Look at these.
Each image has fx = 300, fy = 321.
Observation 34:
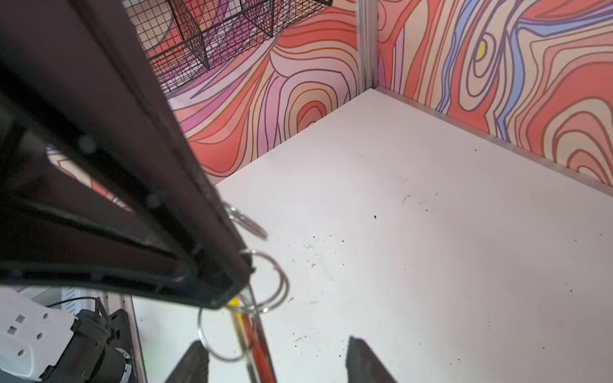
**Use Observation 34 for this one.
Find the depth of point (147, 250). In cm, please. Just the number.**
7.2

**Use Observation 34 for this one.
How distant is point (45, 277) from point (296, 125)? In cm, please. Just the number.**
75.1

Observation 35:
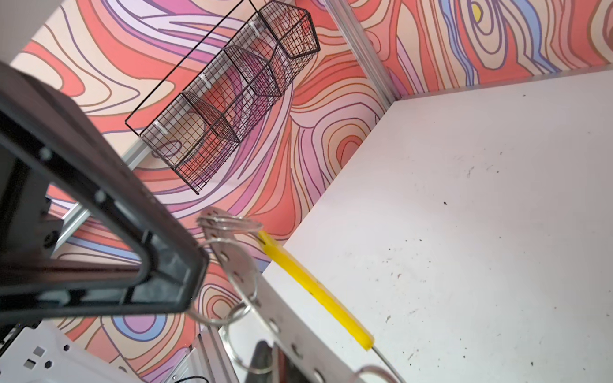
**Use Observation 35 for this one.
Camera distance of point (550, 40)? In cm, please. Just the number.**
54.8

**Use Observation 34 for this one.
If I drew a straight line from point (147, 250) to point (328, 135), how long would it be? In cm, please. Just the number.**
66.2

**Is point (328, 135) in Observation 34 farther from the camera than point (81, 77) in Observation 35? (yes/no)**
Yes

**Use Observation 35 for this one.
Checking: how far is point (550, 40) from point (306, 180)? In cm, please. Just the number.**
51.9

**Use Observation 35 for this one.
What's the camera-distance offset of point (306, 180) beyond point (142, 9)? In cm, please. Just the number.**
24.8

